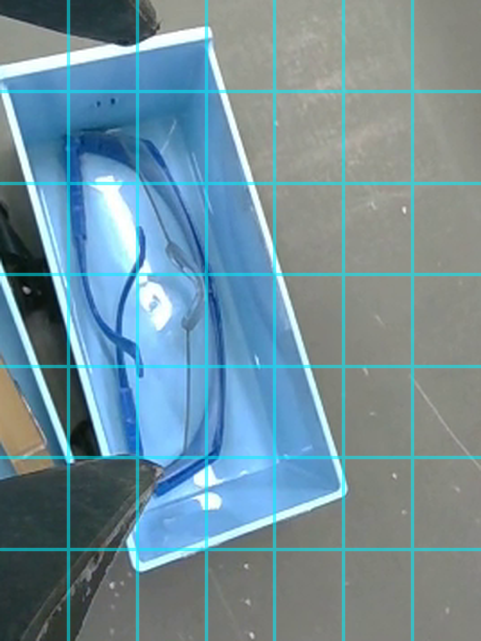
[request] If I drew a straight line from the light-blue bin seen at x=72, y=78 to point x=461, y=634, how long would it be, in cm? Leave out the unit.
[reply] 28.7
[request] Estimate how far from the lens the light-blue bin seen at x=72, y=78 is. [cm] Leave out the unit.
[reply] 23.5
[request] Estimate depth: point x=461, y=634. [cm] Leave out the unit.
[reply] 32.4
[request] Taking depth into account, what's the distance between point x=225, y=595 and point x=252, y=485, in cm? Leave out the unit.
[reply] 5.7
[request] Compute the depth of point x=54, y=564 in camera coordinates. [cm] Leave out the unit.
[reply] 10.2
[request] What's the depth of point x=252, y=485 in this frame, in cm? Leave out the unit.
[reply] 27.8
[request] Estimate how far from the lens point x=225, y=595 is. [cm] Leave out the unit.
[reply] 30.2
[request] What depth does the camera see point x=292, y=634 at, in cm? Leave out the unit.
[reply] 30.7
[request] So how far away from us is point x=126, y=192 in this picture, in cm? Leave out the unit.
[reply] 29.6
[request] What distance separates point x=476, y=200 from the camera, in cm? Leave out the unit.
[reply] 34.0
